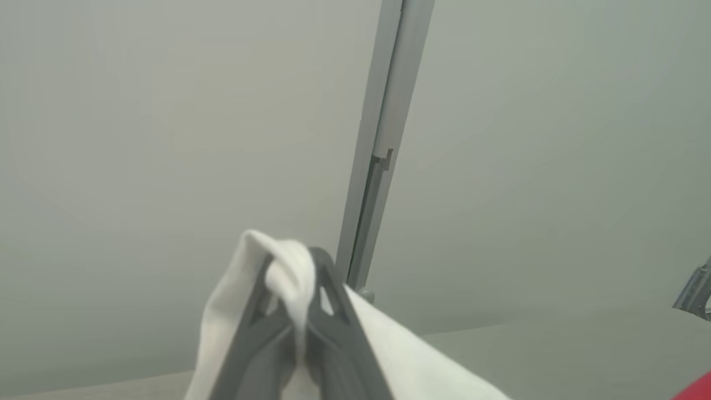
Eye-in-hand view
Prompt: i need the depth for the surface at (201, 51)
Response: Approx. 45.2 centimetres

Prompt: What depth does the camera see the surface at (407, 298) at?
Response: Approx. 80.0 centimetres

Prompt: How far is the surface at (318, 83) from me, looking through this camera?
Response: Approx. 53.7 centimetres

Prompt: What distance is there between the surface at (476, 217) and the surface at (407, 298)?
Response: Approx. 19.0 centimetres

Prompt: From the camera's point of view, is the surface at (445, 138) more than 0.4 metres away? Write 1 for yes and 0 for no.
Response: 1

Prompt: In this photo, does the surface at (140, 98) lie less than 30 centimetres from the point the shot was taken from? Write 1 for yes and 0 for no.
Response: 0

